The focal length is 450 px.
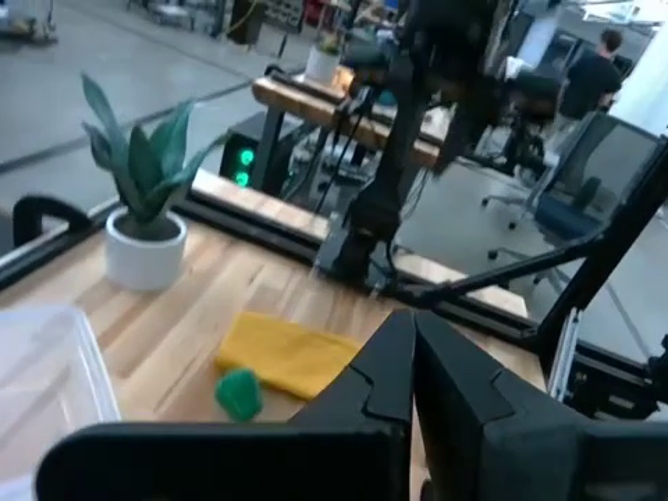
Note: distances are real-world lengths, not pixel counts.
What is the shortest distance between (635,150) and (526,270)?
2548 mm

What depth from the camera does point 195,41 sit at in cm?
530.1

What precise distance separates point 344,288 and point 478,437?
699mm

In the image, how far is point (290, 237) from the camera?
2.687 feet

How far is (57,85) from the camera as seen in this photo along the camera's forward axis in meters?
3.203

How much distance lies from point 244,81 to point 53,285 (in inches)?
173.83

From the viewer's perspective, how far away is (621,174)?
104.93 inches

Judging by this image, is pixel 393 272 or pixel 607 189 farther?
pixel 607 189

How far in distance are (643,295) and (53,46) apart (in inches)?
193.93

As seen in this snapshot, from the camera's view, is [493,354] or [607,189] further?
[607,189]

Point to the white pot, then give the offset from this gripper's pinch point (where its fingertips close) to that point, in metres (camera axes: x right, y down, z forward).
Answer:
(146, 253), offset (-0.252, -0.016, 0.477)

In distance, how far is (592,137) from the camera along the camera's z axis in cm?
276.7

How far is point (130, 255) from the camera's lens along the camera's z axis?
0.583 meters

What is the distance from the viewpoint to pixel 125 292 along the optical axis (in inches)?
23.96

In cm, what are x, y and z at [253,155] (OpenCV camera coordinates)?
(-37.5, -45.4, 219.9)

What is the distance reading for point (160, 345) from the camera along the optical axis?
551 mm

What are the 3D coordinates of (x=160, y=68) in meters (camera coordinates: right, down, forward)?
(-1.516, -1.603, 4.137)

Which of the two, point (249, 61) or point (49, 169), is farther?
point (249, 61)
